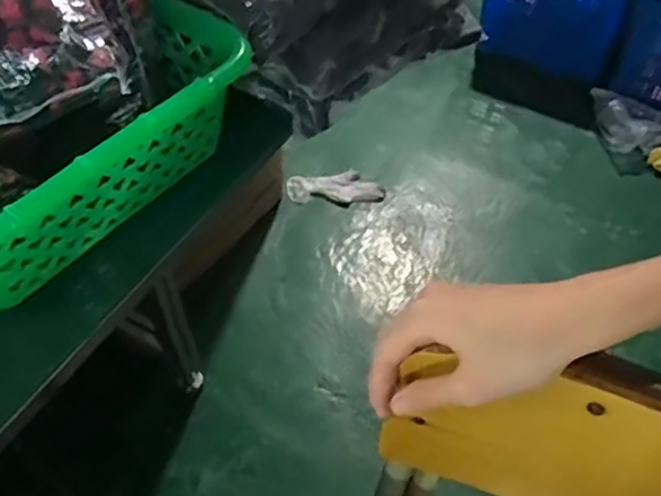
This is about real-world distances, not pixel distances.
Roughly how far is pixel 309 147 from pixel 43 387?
4.315ft

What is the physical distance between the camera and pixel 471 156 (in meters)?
1.555

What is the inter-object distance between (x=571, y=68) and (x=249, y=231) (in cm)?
100.1

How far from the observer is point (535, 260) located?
1.400 meters

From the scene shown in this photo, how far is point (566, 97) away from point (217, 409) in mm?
1137

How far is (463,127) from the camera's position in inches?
63.06

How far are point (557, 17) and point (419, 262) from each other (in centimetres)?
79.0

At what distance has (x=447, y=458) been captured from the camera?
1.425ft

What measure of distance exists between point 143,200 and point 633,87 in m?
1.604

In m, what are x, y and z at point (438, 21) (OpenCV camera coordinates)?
(0.099, -0.206, 0.590)

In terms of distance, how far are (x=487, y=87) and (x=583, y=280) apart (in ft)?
4.800

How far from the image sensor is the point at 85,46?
14.92 inches

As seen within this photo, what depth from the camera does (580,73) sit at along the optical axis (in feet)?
5.689

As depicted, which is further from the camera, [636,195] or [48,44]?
[636,195]

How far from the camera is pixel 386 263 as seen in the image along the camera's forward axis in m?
1.336

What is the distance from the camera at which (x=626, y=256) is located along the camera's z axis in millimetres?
1401

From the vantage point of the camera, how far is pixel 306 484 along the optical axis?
1060mm

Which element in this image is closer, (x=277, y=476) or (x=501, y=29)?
(x=277, y=476)

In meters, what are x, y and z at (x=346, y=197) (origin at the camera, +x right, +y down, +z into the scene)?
(0.036, -0.113, 1.458)

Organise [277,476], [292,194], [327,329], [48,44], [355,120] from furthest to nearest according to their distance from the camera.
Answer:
[355,120]
[292,194]
[327,329]
[277,476]
[48,44]

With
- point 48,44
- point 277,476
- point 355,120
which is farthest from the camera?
point 355,120

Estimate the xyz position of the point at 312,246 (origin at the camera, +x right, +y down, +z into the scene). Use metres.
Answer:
(-0.038, -0.004, 1.378)

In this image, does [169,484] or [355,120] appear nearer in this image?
[169,484]
